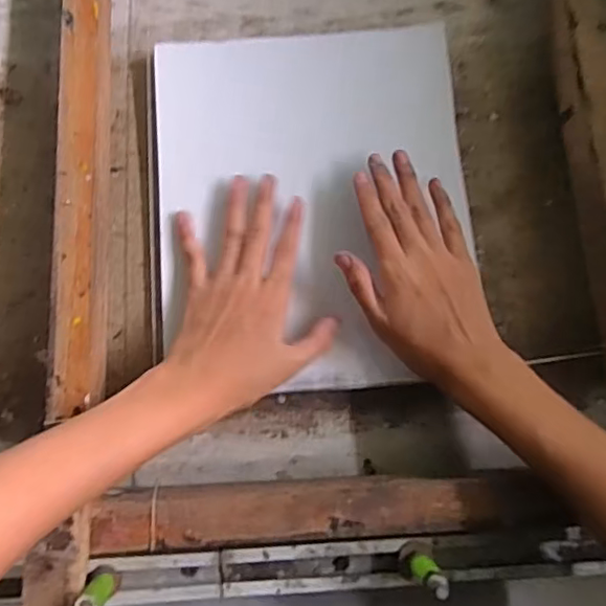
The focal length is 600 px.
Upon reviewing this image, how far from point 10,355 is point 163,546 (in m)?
0.17

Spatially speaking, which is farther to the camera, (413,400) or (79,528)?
(413,400)

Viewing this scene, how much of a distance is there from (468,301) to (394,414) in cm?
9.7

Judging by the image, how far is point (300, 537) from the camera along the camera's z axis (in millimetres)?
379

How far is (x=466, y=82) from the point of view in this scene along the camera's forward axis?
0.47 metres

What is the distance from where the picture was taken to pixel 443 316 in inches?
15.22

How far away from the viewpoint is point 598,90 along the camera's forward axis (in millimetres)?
418

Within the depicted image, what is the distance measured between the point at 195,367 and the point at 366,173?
17.8 centimetres

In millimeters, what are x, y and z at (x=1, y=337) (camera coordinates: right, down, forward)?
(-217, 23, 426)

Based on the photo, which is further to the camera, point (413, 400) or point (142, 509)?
point (413, 400)

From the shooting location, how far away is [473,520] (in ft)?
1.27

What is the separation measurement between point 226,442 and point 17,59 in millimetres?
339

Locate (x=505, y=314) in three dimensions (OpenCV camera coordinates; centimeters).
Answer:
(14.7, 0.5, 45.2)

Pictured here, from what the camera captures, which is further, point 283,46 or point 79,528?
point 283,46

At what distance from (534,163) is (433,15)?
0.15 meters

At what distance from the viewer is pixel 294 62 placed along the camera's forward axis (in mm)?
459

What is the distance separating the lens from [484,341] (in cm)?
39.1

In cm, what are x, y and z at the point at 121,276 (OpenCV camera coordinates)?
(-13.4, -2.1, 43.5)

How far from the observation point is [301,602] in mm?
420

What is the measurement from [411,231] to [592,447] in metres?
0.16

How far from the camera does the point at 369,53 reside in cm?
45.2
